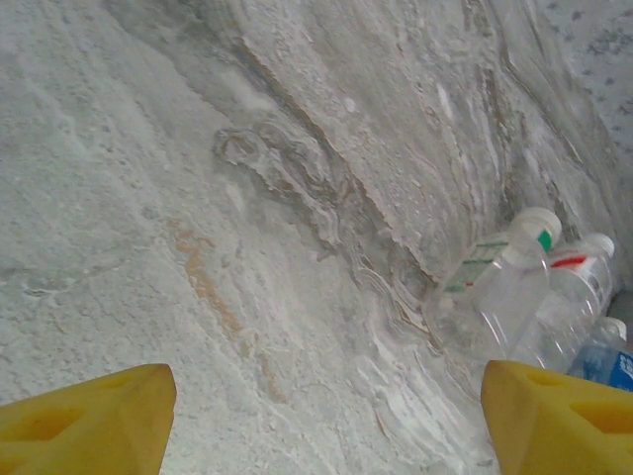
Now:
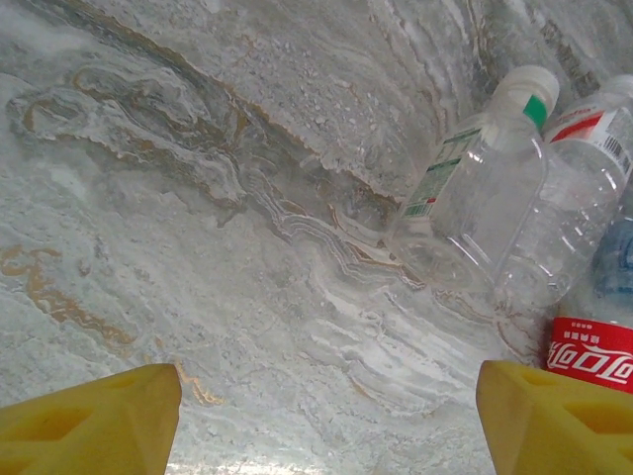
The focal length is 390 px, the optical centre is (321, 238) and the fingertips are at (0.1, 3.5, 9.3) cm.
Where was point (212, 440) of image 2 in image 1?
[270, 433]
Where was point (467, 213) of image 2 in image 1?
[495, 301]
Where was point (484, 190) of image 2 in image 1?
[508, 286]
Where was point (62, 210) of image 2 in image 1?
[225, 215]
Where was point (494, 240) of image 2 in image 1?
[511, 327]
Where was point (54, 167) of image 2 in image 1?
[229, 183]
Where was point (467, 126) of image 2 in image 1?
[494, 238]
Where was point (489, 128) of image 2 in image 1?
[513, 243]
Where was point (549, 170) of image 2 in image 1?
[547, 287]
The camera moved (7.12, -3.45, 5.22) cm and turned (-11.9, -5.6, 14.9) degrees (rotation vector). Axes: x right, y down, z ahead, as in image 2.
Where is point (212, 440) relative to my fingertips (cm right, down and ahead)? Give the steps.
Same point in image 1: (270, 433)
Lens distortion: small
Without the rotation = (270, 433) rotated by (11.9, 5.6, -14.9) degrees = (348, 342)
Disparity in x = 348 - 212 = 136 px
Pixels from centre = 348 - 321 = 27 px
Depth = (focal length * move right - pixels from centre * move ahead) / disparity = (390 * 7.12 - 27 * 5.22) / 136 = (2776.8 - 140.94) / 136 = 2635.86 / 136 = 19.4 cm
Right of the camera: about -5.5 cm
Down from the camera: about 10.2 cm
Offset = (right, down, depth) - fingertips = (-5.5, 10.2, 19.4) - (0.1, 3.5, 9.3) = (-5.6, 6.7, 10.1) cm
Would closing now pinch that exact spot? no
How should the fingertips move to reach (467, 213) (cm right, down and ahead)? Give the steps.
Same point in image 1: (495, 301)
Lens distortion: small
Without the rotation = (495, 301) rotated by (11.9, 5.6, -14.9) degrees = (543, 167)
Disparity in x = 543 - 467 = 76 px
Pixels from centre = 543 - 321 = 222 px
Depth = (focal length * move right - pixels from centre * move ahead) / disparity = (390 * 7.12 - 222 * 5.22) / 76 = (2776.8 - 1158.84) / 76 = 1617.96 / 76 = 21.3 cm
Right of the camera = (x - centre x) * depth / focal length = (467 - 321) * 21.3 / 390 = 8.0 cm
Down from the camera = (y - centre y) * depth / focal length = (213 - 238) * 21.3 / 390 = -1.4 cm
Offset = (right, down, depth) - fingertips = (8.0, -1.4, 21.3) - (0.1, 3.5, 9.3) = (7.9, -4.9, 12.0) cm
Would closing now pinch that exact spot? no
